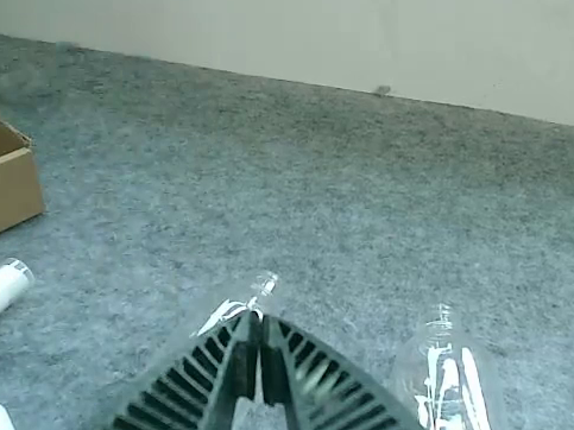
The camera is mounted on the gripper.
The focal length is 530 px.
The estimated depth of the point at [38, 162] from the camera is 33.6 centimeters.
In this image, the depth of the point at [56, 32] is roughly 46.4 centimeters.
Measured from the camera, the point at [25, 213] is 28.5 centimeters away.
The range offset of the point at [540, 182] beyond the point at [70, 298] is 10.4 centimeters.
